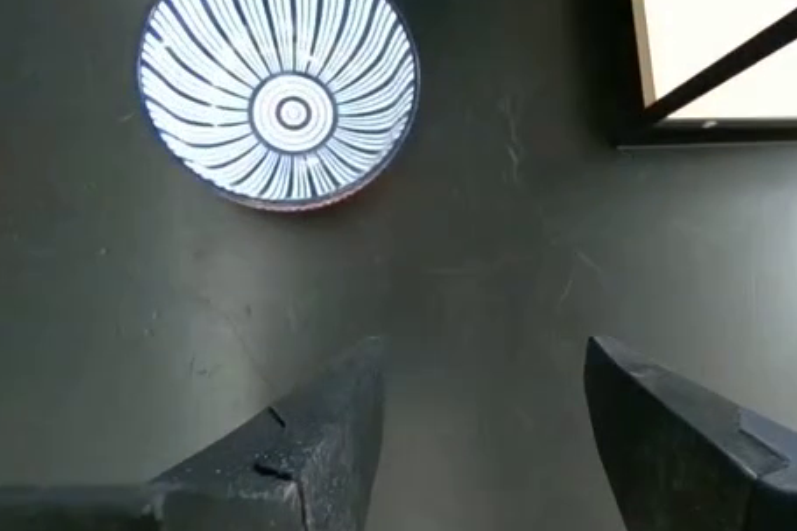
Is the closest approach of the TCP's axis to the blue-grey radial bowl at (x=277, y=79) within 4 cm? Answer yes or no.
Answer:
No.
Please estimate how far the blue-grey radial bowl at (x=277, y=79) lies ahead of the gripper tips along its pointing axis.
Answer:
212 mm.
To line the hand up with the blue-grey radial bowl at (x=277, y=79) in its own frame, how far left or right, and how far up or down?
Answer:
95 mm to the left, 46 mm up.
